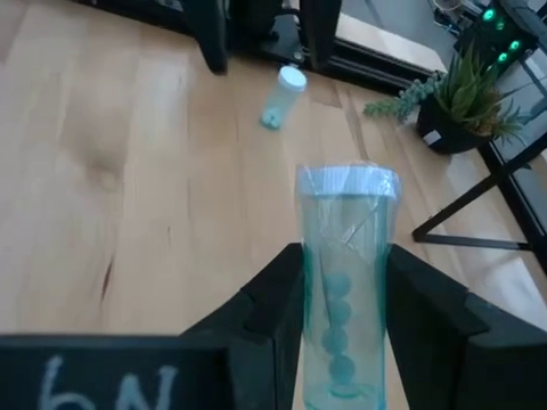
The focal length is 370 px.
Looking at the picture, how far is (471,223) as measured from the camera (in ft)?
1.403

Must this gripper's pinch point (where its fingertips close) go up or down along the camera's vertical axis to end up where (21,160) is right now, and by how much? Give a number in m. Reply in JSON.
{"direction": "up", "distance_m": 0.049}

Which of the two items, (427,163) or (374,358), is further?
(427,163)

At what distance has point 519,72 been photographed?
9.945 ft

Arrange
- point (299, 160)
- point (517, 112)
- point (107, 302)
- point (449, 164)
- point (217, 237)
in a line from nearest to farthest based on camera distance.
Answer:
1. point (107, 302)
2. point (217, 237)
3. point (299, 160)
4. point (517, 112)
5. point (449, 164)

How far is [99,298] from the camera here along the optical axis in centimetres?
23.6

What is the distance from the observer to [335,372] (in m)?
0.086

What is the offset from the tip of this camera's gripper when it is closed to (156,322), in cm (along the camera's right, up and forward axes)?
(-9.3, -5.7, 13.2)

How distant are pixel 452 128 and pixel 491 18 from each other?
336.8 cm

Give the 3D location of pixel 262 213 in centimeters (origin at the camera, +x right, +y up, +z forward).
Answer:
(-0.9, -0.7, 32.0)

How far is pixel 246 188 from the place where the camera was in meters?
0.329

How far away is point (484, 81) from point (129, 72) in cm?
39.0

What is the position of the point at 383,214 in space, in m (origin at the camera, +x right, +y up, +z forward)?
(0.026, -0.002, 0.087)

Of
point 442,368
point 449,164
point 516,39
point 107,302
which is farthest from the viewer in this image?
point 516,39

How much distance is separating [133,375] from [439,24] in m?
4.245

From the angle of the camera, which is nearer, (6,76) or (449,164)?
(6,76)

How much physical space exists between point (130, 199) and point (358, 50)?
1.284 feet

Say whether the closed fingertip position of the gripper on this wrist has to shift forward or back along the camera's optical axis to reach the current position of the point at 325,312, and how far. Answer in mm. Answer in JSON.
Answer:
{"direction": "back", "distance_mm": 21}

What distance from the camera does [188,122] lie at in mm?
346

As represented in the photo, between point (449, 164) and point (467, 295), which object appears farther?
point (449, 164)

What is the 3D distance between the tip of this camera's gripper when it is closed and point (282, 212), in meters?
0.221

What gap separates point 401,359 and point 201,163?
0.268m

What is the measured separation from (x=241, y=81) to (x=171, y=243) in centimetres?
21.5

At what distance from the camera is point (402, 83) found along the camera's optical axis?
519 millimetres

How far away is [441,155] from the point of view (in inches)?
19.19

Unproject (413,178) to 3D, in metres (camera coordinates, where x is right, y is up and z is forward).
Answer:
(0.169, 0.033, 0.433)

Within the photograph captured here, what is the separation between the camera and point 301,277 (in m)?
0.090
